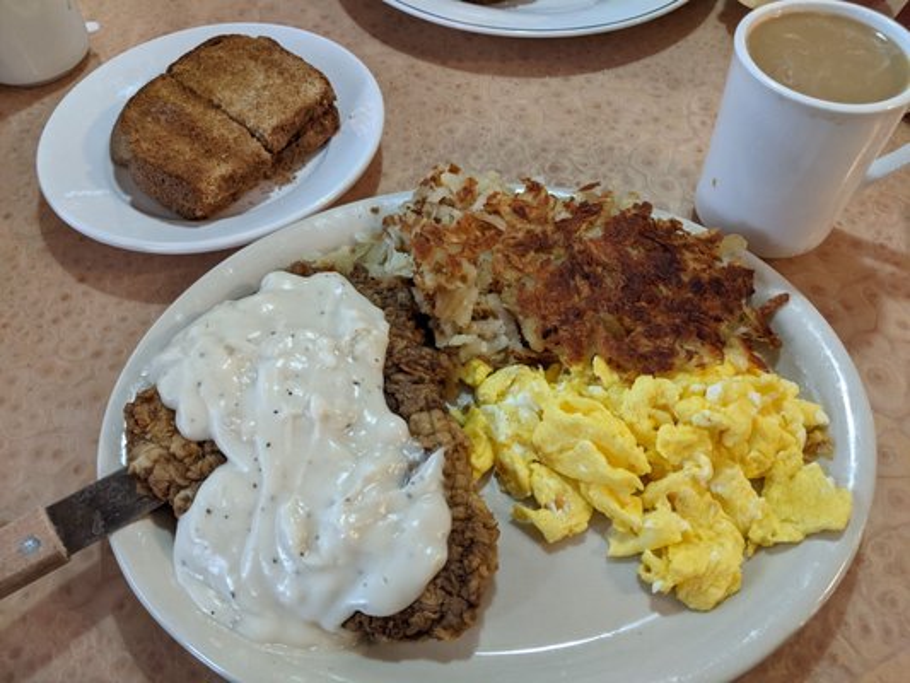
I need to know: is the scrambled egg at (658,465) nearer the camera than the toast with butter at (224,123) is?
yes
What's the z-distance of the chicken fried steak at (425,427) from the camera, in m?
0.431 meters
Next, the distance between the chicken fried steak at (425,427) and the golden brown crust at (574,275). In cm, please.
8.9 centimeters
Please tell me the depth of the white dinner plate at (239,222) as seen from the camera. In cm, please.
52.3 centimeters
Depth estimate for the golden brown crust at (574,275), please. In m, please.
0.469 meters
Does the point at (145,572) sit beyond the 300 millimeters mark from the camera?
yes
